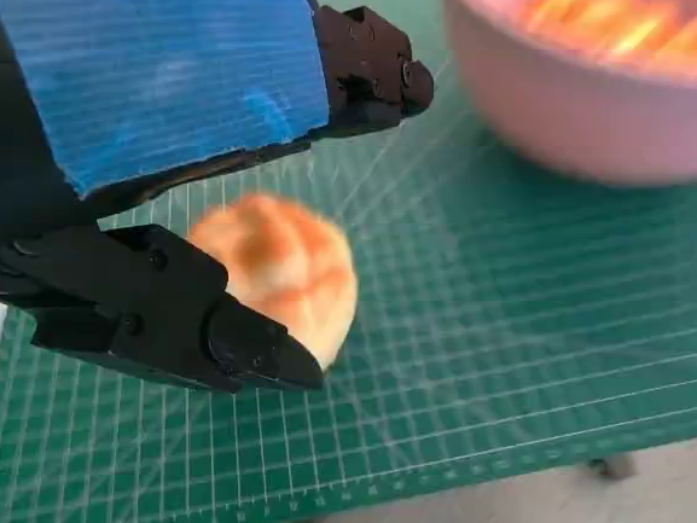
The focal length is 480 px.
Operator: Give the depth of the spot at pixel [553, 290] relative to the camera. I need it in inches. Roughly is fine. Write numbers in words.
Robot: eight inches
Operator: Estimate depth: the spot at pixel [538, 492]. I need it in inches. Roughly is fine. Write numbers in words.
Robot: seven inches
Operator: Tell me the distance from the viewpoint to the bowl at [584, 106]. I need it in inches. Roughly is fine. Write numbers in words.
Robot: seven inches
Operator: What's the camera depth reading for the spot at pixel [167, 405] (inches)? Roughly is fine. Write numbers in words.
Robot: seven inches
